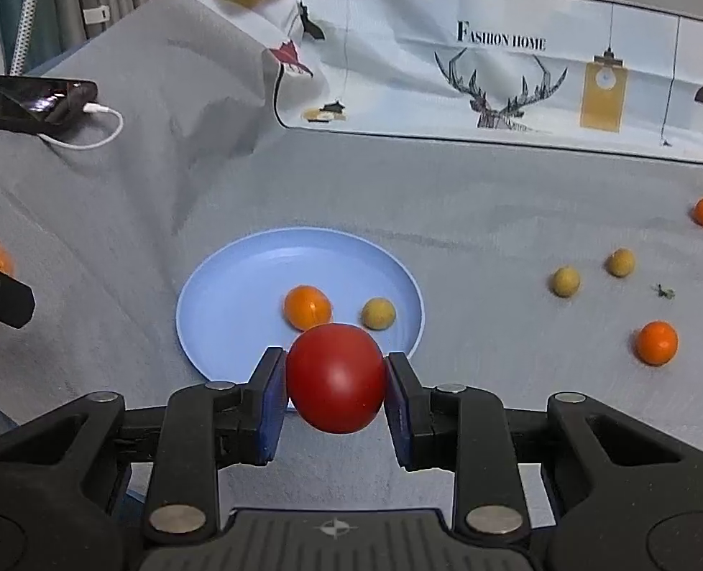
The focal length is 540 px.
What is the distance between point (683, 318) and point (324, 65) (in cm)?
59.3

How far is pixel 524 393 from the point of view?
0.401 meters

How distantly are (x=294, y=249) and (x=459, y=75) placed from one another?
0.399 meters

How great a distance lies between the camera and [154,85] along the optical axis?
1.618ft

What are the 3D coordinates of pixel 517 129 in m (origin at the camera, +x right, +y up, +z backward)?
(0.227, 0.209, -0.689)

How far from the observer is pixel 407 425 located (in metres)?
0.102

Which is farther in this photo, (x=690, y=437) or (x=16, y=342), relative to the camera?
(x=690, y=437)

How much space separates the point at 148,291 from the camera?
0.433 metres

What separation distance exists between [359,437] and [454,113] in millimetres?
511

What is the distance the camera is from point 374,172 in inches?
24.36

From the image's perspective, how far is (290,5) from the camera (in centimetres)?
66.5

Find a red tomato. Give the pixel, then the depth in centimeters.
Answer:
(336, 376), 12.8 centimeters

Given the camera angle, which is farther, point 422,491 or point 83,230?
point 83,230

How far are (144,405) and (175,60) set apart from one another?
1.200 ft

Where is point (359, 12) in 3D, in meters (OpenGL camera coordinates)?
(0.012, 0.387, -0.698)

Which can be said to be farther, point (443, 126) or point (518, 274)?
point (443, 126)

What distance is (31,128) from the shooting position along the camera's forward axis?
378mm

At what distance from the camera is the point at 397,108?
2.411ft
